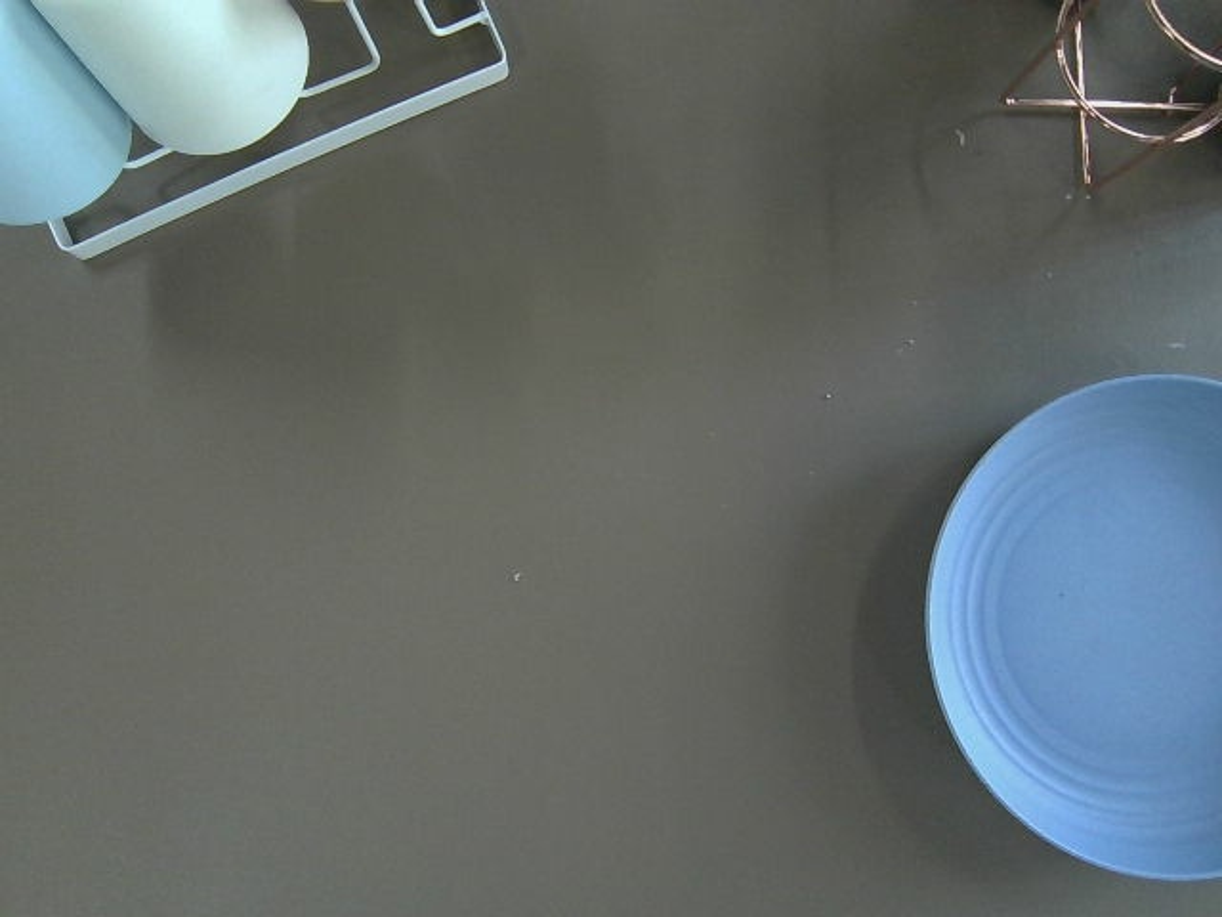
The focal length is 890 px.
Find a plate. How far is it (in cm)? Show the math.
Position in the image: (1096, 631)
Opposite edges: (1073, 392), (1073, 854)
Span in the image = 854 - 392 = 462 px
True span ≈ 20.7 cm
Depth = focal length * true span / span in the image = 890 * 20.7 / 462 = 39.9 cm
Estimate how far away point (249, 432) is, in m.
0.415
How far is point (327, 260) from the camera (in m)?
0.423
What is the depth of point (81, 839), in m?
0.399
